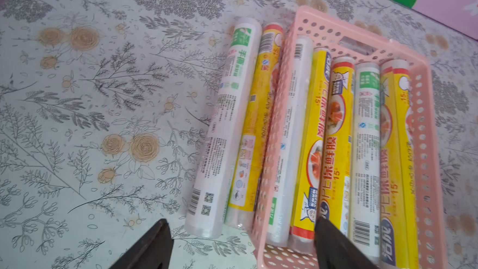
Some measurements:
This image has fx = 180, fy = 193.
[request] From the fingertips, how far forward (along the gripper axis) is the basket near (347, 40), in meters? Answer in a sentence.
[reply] Depth-wise, along the approach, the basket near (347, 40) lies in front of the fingers by 0.277 meters.
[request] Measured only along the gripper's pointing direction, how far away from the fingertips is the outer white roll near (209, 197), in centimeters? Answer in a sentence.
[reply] In the pointing direction, the distance still to close between the jaws and the outer white roll near (209, 197) is 9.4 centimeters.
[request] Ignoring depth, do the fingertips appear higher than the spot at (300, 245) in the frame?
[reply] Yes.
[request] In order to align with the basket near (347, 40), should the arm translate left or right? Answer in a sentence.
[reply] Compared with the jaws, the basket near (347, 40) is off to the right.
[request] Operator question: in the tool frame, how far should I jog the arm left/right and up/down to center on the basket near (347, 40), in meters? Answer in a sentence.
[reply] The in-plane displacement from the gripper axis to the basket near (347, 40) amounts to 0.175 meters to the right and 0.062 meters up.
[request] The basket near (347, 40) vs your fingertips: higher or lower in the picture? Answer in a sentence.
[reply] In the picture, the basket near (347, 40) appears higher than the fingertips.
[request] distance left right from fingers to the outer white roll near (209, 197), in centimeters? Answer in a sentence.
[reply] Lining my fingers up with the outer white roll near (209, 197) takes a sideways move of 4.4 centimeters to the left.
